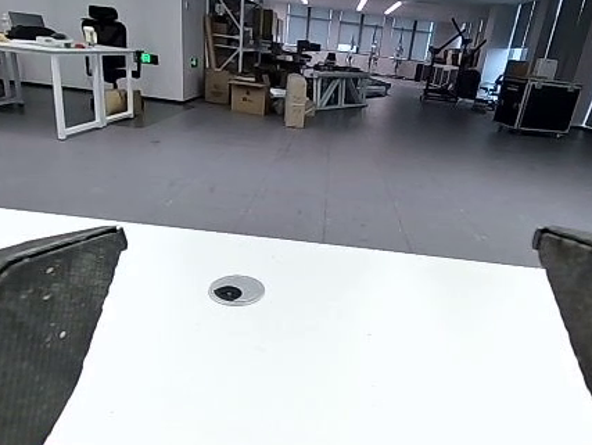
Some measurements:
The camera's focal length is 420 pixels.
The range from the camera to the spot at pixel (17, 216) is 57cm.
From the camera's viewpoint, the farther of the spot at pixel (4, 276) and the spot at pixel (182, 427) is the spot at pixel (182, 427).
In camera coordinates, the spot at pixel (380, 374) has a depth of 35cm.
